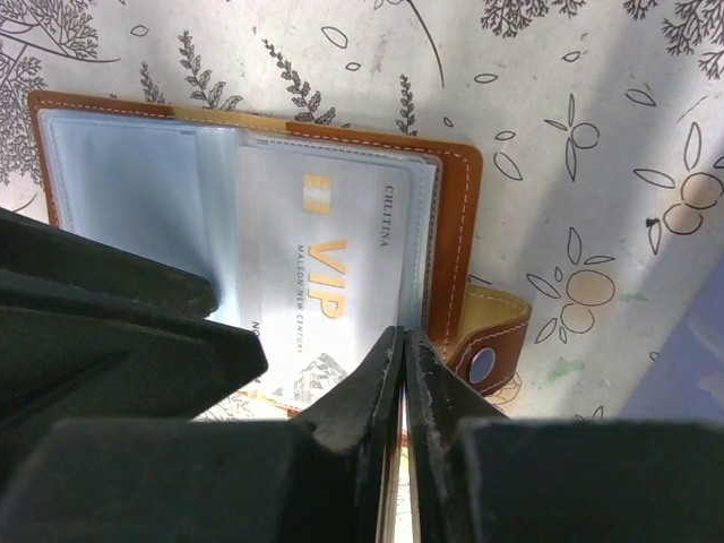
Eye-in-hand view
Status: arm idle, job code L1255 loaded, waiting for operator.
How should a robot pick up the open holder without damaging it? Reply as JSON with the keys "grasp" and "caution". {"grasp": "pinch the stitched outer edge gently", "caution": "avoid creasing the plastic sleeves or letting the contents slide out"}
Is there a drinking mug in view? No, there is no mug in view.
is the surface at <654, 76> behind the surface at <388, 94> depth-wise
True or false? false
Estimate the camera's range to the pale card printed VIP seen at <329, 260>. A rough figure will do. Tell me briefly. Around 15 cm.
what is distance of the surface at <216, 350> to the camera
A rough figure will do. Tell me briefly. I'd estimate 13 cm.
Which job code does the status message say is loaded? Job code L1255
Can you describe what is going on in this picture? An open brown card holder with clear plastic sleeves lies on a surface printed with plants and leaves. A pale card with VIP in gold letters sits in one of the sleeves. Dark gripper parts reach in from the left and bottom of the view.
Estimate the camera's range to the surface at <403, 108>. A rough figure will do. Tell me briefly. Close to 14 cm.
